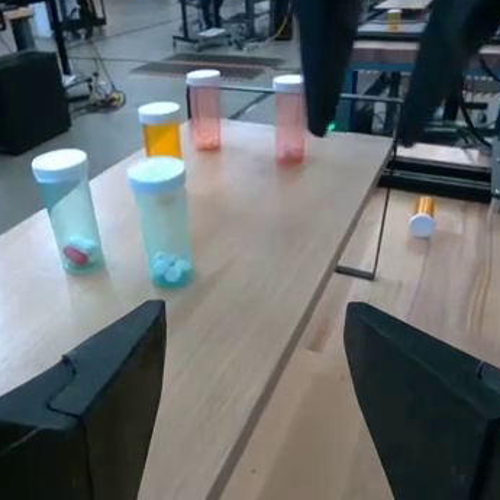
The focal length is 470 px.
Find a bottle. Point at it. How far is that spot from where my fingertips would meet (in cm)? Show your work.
Where the fingertips would meet: pixel (265, 325), depth ≈ 11.0 cm
Bottle: pixel (158, 221), depth ≈ 22.2 cm
Forward = object depth - fingertip depth = 22.2 - 11.0 = 11.2 cm
Right of the fingertips ≈ -4.0 cm
Down from the fingertips ≈ -2.9 cm
Distance = √(forward² + right² + down²) = √(11.2² + (-4.0)² + (-2.9)²) = 12.2 cm
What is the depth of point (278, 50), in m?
5.169
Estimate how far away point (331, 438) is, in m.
0.322
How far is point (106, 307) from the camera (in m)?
0.225
